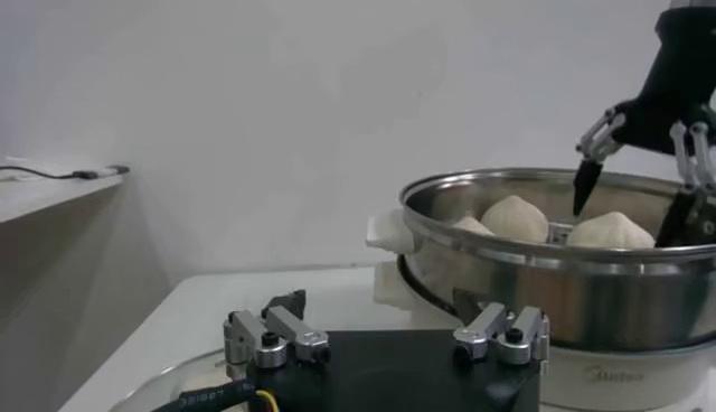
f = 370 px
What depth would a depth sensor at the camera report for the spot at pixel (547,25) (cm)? 62.0 cm.
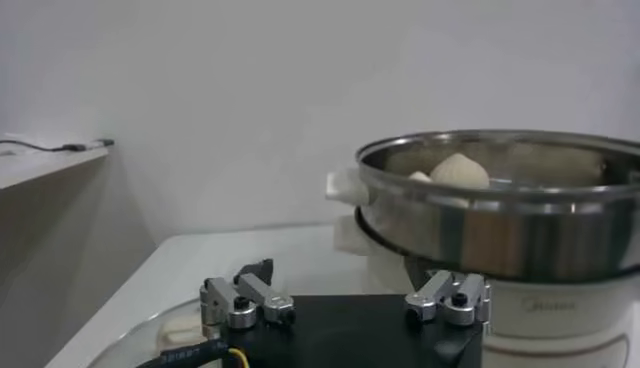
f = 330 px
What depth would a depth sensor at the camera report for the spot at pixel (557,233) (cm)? 22.9 cm.
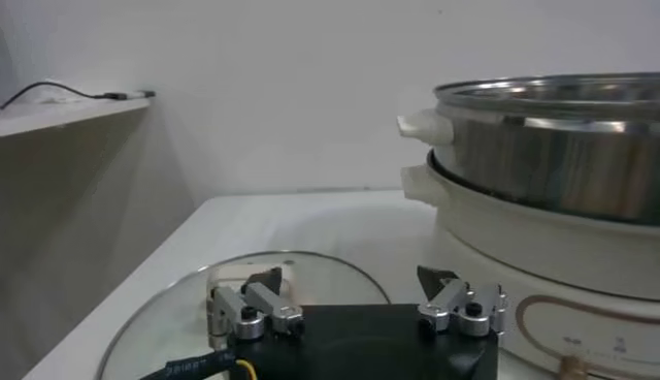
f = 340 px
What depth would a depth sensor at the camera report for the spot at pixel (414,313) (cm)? 16.5 cm.
